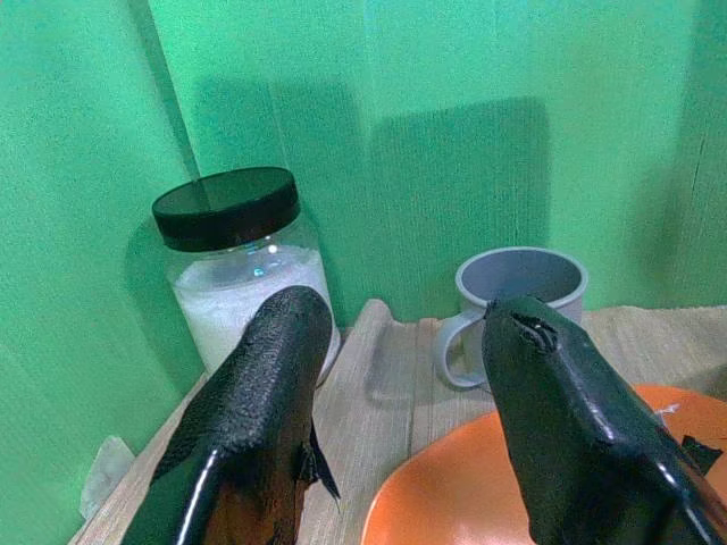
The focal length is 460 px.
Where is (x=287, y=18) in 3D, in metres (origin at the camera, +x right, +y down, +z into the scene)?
(-0.053, -0.171, 0.313)

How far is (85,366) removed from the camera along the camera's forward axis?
0.285 metres

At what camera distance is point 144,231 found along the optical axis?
0.331 m

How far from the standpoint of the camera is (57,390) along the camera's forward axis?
10.57 inches

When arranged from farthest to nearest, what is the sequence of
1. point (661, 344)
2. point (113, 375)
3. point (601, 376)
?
point (661, 344) → point (113, 375) → point (601, 376)

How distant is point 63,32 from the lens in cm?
27.9

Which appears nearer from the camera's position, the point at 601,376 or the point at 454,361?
the point at 601,376

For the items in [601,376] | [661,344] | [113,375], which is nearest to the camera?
[601,376]

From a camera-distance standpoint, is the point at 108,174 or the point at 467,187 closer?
the point at 108,174

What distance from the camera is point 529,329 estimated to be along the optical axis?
3.10 inches

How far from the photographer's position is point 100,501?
286mm

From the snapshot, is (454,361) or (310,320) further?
(454,361)

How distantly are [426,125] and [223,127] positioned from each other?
154 mm

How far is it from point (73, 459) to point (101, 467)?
0.067 feet

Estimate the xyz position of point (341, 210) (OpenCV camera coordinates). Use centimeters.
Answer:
(-2.1, -4.9, 37.3)

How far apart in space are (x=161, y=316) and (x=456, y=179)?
241mm

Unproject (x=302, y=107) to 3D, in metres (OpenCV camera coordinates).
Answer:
(-0.047, -0.120, 0.339)

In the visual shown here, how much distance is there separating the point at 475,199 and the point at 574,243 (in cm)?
8.4

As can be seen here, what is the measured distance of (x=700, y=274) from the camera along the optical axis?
1.156 ft

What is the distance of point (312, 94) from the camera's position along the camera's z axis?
33.4cm

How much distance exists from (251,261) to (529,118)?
21.3cm

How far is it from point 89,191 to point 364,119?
0.621 ft

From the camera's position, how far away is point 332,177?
362mm
